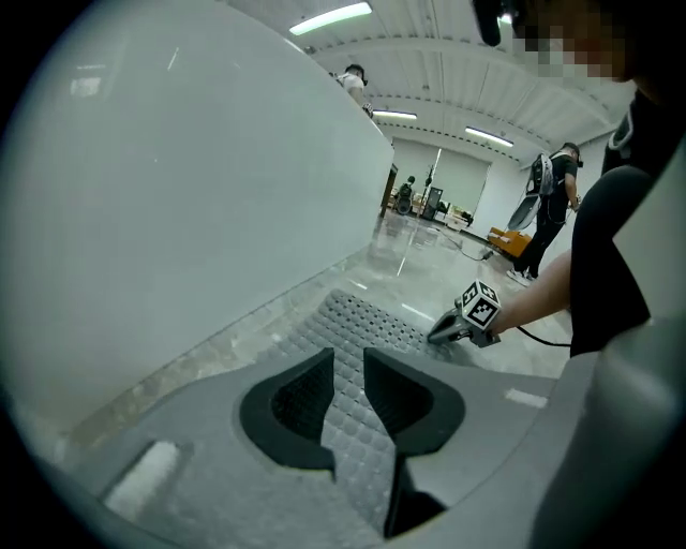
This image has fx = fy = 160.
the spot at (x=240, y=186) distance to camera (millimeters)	222
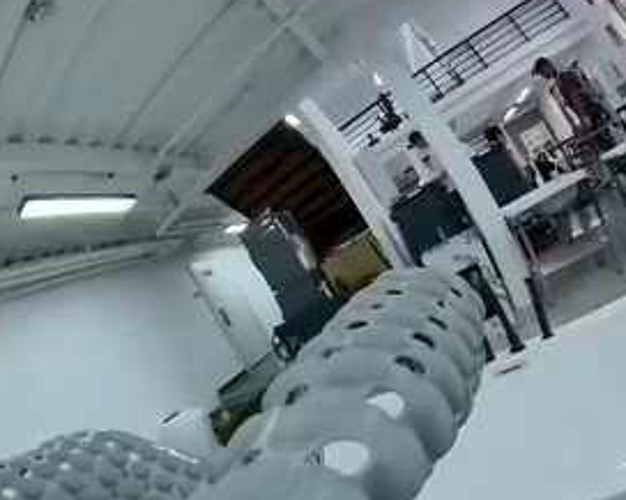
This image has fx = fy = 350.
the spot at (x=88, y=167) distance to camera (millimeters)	2323
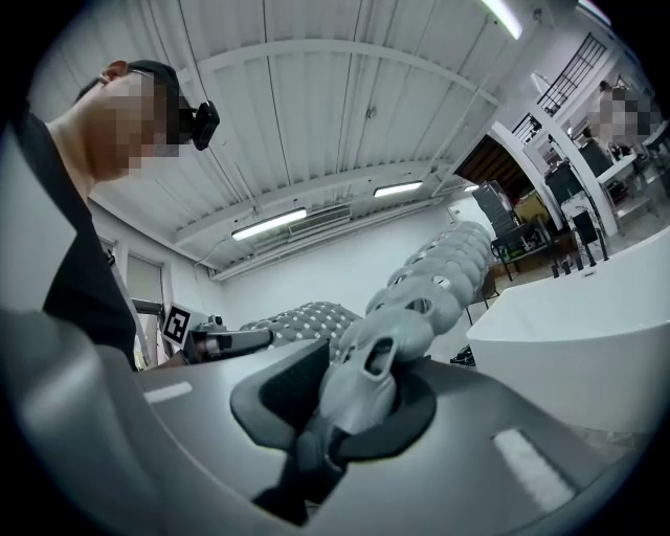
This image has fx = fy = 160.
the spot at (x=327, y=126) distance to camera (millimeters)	1419
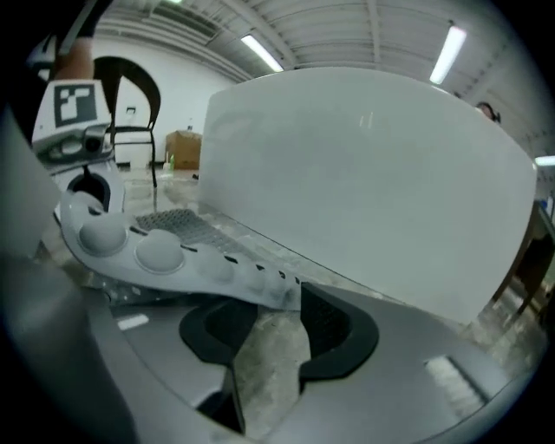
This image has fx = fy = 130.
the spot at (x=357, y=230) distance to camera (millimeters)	303
